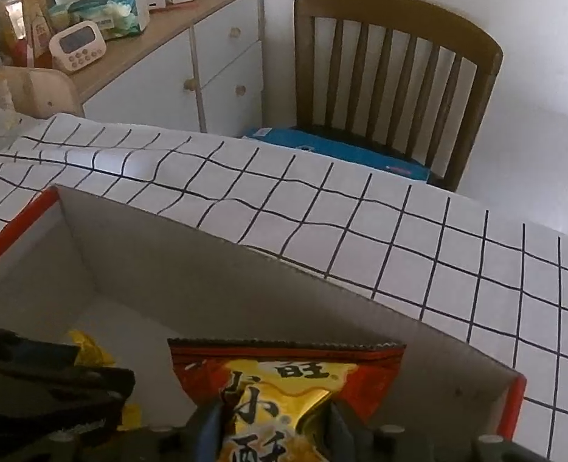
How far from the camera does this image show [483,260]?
342mm

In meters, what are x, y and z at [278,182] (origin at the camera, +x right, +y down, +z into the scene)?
(-0.005, -0.044, 0.404)

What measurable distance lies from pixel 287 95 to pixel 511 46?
53.3 cm

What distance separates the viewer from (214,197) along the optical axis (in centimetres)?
39.0

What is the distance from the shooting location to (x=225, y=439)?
11.9 cm

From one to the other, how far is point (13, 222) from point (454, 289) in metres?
0.301

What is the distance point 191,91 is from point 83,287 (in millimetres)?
537

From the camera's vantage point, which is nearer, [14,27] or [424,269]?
[424,269]

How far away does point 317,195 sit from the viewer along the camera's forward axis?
15.45 inches

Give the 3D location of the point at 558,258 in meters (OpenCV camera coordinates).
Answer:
(0.241, 0.015, 0.346)

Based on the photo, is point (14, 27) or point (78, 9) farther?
point (78, 9)

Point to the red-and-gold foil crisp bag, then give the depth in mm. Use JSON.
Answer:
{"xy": [280, 436], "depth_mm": 120}

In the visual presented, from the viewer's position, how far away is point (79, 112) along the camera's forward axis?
1.641ft

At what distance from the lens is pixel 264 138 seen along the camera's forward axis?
3.174 ft

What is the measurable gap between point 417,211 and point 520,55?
666 millimetres

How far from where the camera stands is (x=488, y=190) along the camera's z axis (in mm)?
1043

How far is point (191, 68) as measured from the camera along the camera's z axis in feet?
2.409

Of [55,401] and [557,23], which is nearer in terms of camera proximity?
[55,401]
